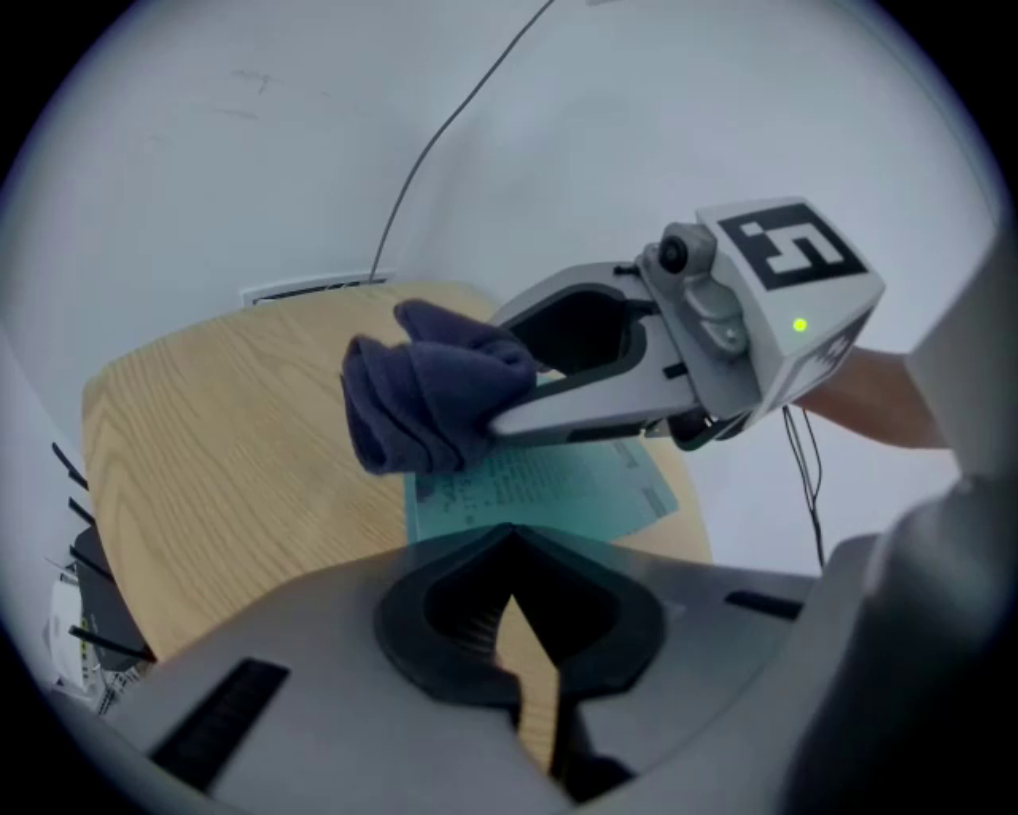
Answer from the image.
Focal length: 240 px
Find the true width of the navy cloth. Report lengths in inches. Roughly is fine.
4 inches.

